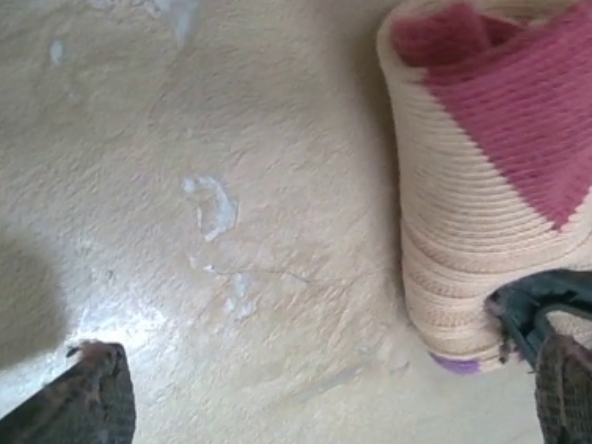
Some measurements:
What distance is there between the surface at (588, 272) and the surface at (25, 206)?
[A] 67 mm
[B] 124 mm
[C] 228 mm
[B]
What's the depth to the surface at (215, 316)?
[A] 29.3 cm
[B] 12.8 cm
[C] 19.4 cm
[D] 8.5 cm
[B]
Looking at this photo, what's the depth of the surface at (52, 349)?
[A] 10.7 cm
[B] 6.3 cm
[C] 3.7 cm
[A]
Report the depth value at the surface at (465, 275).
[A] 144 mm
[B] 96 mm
[A]
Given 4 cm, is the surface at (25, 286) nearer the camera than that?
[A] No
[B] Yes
[A]
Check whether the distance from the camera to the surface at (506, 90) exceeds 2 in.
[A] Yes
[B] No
[A]
